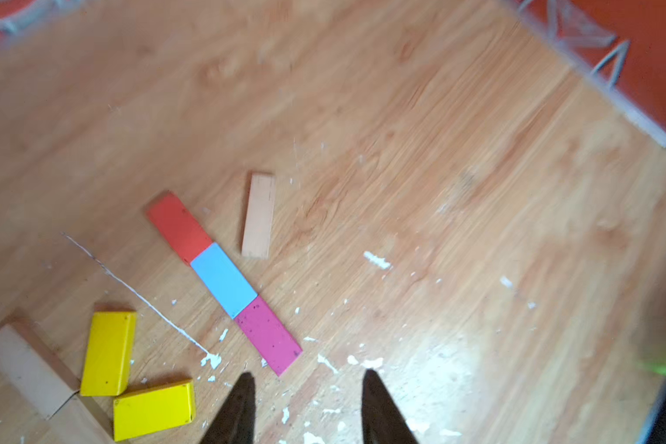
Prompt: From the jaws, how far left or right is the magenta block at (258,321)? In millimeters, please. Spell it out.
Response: Left forty-three millimetres

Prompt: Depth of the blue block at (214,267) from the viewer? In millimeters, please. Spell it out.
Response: Two hundred sixty-one millimetres

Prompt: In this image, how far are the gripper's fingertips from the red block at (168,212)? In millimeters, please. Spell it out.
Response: Two hundred twenty-four millimetres

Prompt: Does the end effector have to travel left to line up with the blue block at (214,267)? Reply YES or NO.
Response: YES

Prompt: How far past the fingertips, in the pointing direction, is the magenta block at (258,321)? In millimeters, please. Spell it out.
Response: One hundred twenty-seven millimetres

